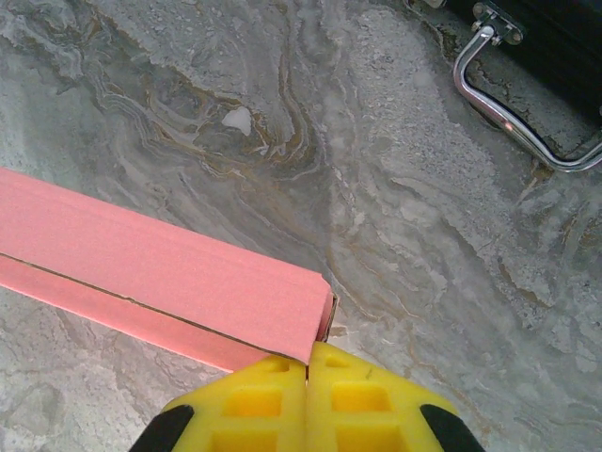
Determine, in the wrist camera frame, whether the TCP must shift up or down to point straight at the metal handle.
up
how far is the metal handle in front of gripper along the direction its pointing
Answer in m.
0.173 metres
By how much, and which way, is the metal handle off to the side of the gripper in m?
0.115 metres right
